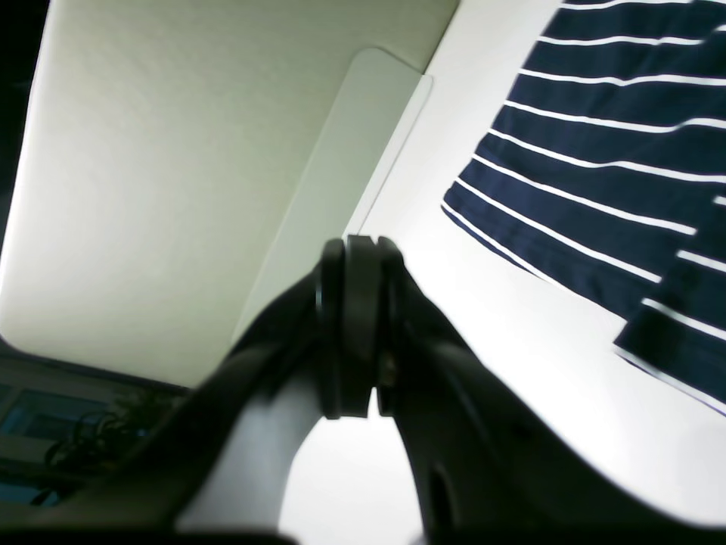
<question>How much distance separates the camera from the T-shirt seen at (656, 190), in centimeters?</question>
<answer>It's 22.9 centimeters away.</answer>
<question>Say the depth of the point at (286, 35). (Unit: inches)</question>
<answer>Somewhere near 22.0 inches.</answer>
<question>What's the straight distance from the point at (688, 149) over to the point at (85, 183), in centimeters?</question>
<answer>They're about 68.8 centimeters apart.</answer>
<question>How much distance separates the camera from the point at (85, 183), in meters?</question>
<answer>Roughly 0.588 meters.</answer>
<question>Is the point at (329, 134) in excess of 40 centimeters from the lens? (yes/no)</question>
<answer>Yes.</answer>
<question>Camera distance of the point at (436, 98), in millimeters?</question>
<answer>I'd say 532 millimeters.</answer>
